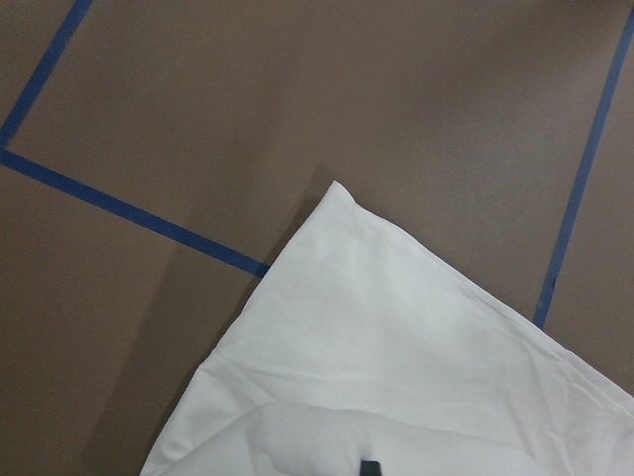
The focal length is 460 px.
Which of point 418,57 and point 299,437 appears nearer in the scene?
point 299,437

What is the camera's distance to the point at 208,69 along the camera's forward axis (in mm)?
333

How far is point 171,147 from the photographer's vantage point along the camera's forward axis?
0.321 metres

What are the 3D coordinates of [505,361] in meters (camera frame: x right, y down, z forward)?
(0.136, 0.088, 0.334)

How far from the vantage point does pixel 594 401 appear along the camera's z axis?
344mm

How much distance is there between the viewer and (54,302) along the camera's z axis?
295 millimetres

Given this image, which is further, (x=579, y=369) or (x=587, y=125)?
(x=587, y=125)

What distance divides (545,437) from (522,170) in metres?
0.200

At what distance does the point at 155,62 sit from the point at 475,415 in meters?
0.338

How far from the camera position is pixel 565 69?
381 millimetres

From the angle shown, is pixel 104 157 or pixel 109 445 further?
pixel 104 157

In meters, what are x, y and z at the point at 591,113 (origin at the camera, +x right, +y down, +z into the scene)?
(0.227, -0.105, 0.380)

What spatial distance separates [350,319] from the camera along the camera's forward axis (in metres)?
0.320

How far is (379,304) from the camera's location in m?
0.325

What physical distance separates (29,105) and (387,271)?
270 mm

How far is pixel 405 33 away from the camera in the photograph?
1.188ft

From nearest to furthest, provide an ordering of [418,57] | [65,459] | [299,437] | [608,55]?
[299,437]
[65,459]
[418,57]
[608,55]

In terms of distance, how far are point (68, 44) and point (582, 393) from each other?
44.8 cm

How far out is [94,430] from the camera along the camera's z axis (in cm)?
28.9

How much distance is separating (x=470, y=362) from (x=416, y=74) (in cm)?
22.0

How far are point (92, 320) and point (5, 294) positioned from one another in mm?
56

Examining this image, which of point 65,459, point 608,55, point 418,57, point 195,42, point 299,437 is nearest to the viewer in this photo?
point 299,437

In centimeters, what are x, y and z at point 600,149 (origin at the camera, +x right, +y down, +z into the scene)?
(23.2, -7.5, 37.6)
